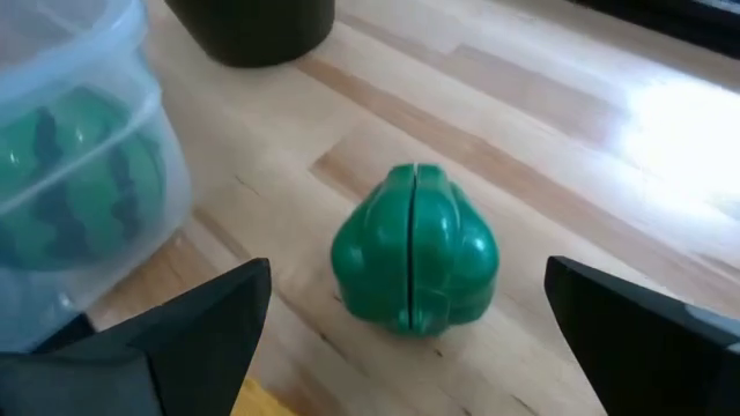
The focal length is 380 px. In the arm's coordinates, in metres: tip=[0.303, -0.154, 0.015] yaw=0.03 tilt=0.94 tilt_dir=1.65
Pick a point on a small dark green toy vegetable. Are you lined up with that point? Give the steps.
Small dark green toy vegetable: pixel (413, 265)
Where the gripper would land, going straight down: (413, 272)
Offset right in the image ≈ -0.001 m
Offset up in the image ≈ -0.004 m
Image right, in the arm's axes = (cos(yaw), sin(yaw)) = (cos(0.03), sin(0.03)) = (1.000, 0.030)
Image up, in the arm's axes = (-sin(yaw), cos(yaw)) = (-0.030, 1.000)
Move = offset right × image right + offset up × image up = -0.001 × (1.000, 0.030) + (-0.004) × (-0.030, 1.000) = (-0.001, -0.004) m
Target = tip + move = (0.303, -0.154) + (-0.001, -0.004) = (0.302, -0.158) m
Distance to move = √((-0.001)² + (-0.004)²) = 0.004 m
Lined up (within 0.02 m)? 0.004 < 0.02, so yes
